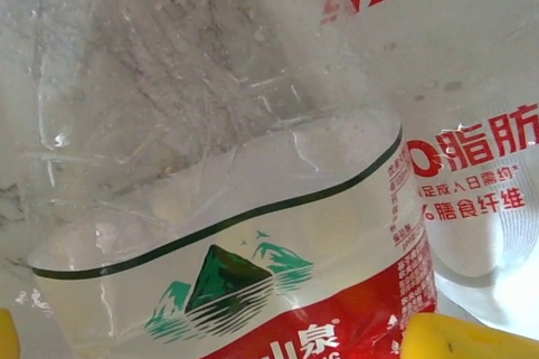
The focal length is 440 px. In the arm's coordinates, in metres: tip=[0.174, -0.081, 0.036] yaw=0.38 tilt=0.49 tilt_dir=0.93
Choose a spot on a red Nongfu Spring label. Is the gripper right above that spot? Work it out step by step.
Red Nongfu Spring label: at (240, 356)
Spot straight below the gripper: (209, 333)
Offset right in the picture ≈ 0.004 m
Offset up in the picture ≈ -0.001 m
Picture right, in the arm's axes = (cos(yaw), sin(yaw)) = (cos(0.38), sin(0.38)) = (0.929, 0.371)
Picture up, in the arm's axes = (-sin(yaw), cos(yaw)) = (-0.371, 0.929)
Move = offset right * picture right + offset up * picture up = 0.004 * (0.929, 0.371) + (-0.001) * (-0.371, 0.929) = (0.004, 0.001) m
Goal = tip + move = (0.174, -0.081) + (0.004, 0.001) = (0.178, -0.080) m
Length of the move = sqrt(0.004^2 + 0.001^2) = 0.004 m
Lined up (within 0.02 m)? 0.004 < 0.02, so yes
